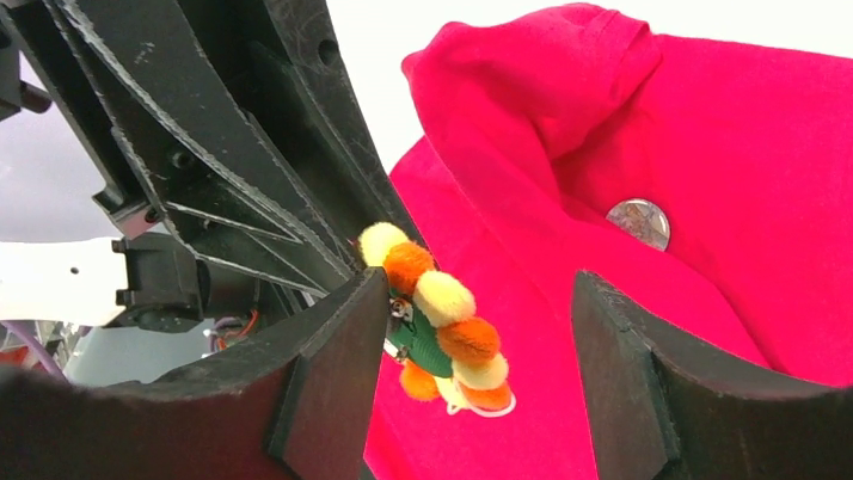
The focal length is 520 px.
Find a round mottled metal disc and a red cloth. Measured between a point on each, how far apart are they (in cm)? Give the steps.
Round mottled metal disc: pixel (638, 216), depth ≈ 33.9 cm
Red cloth: pixel (814, 161), depth ≈ 28.7 cm
Difference across the image ≈ 8.9 cm
Depth difference = 33.9 - 28.7 = 5.2 cm
Distance = sqrt(difference across the image^2 + depth difference^2) = sqrt(8.9^2 + 5.2^2) = 10.3 cm
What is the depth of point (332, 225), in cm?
15.2
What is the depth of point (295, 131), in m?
0.162
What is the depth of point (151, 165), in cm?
14.9
